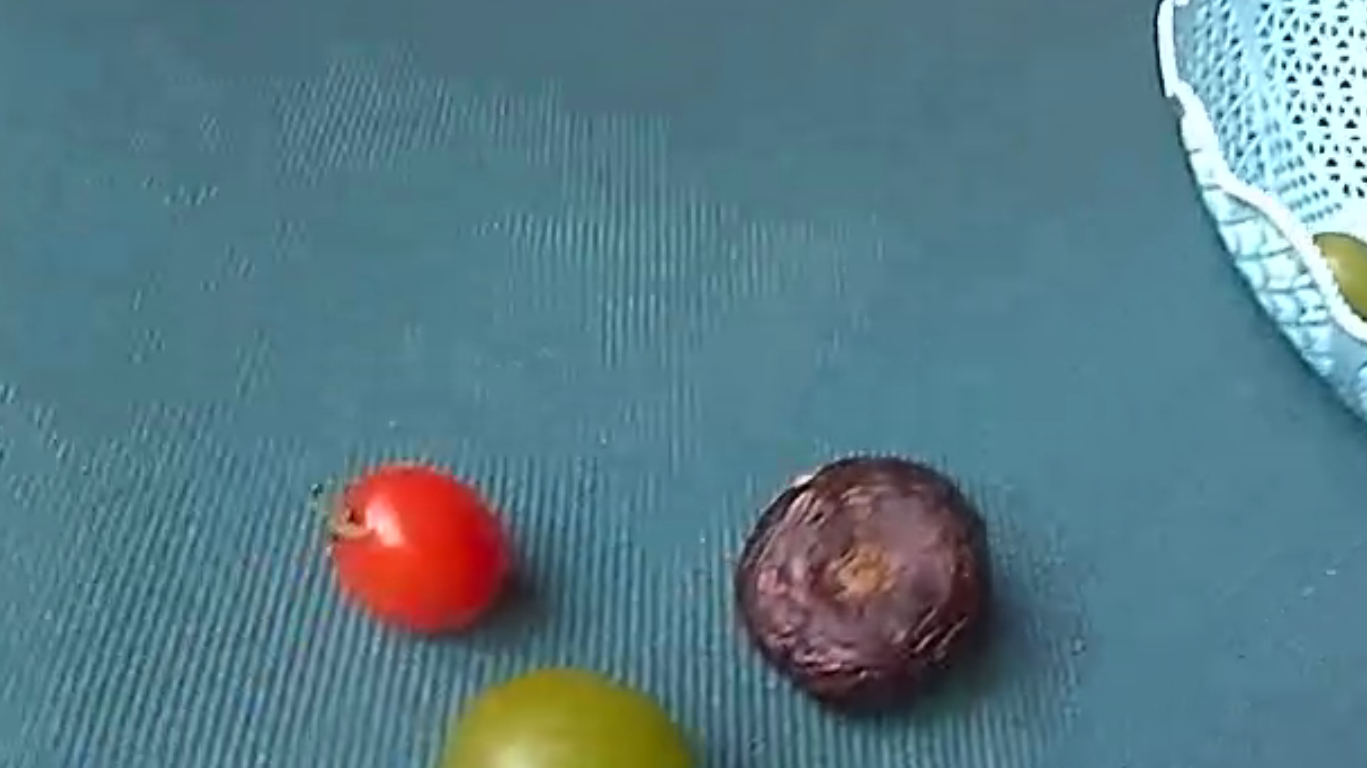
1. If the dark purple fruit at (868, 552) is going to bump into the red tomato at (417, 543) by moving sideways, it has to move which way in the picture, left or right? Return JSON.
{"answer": "left"}
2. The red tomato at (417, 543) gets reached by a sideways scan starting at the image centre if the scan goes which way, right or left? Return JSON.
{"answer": "left"}
